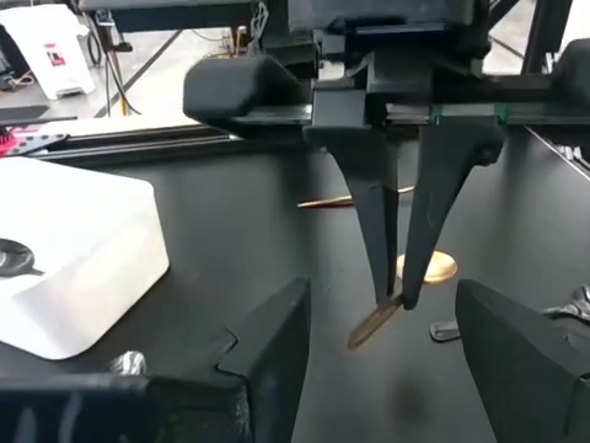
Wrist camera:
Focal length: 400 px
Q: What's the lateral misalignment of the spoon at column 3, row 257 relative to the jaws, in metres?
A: left 0.325
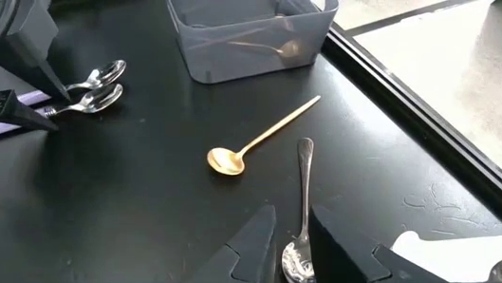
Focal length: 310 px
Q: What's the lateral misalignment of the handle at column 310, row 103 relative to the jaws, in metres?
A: right 0.040
